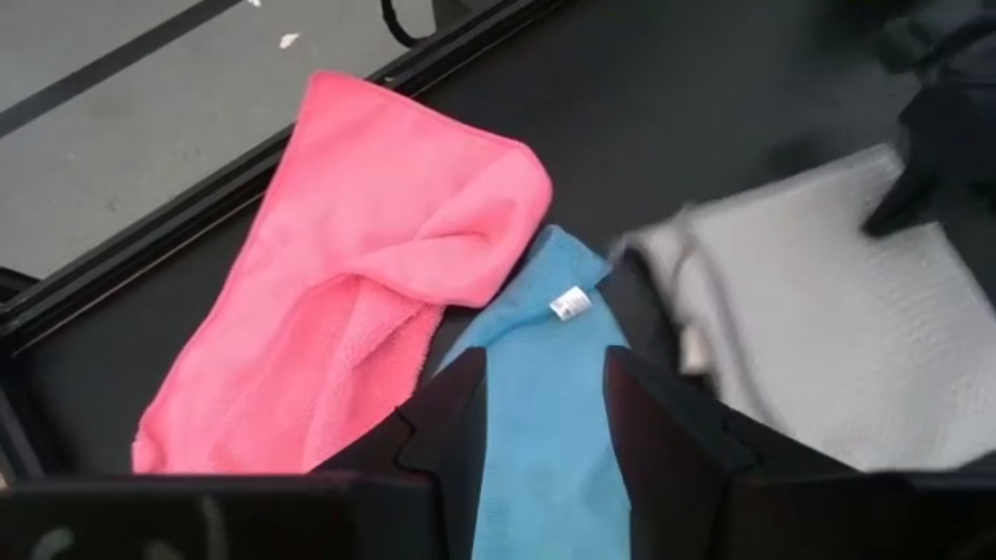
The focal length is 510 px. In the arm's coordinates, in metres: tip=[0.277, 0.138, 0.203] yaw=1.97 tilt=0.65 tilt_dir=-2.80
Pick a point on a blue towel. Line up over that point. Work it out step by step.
Blue towel: pixel (536, 406)
Going straight down, the gripper lands at: (506, 413)
Offset right in the image ≈ 0.017 m
Offset up in the image ≈ 0.004 m
Image right, in the arm's axes = (cos(yaw), sin(yaw)) = (cos(1.97), sin(1.97)) = (-0.389, 0.921)
Image up, in the arm's axes = (-sin(yaw), cos(yaw)) = (-0.921, -0.389)
Move = offset right × image right + offset up × image up = 0.017 × (-0.389, 0.921) + 0.004 × (-0.921, -0.389) = (-0.010, 0.014) m
New position = tip + move = (0.277, 0.138) + (-0.010, 0.014) = (0.267, 0.152) m
Length of the move = √((-0.010)² + 0.014²) = 0.017 m
Lined up already (within 0.02 m)? 0.017 < 0.02, so yes
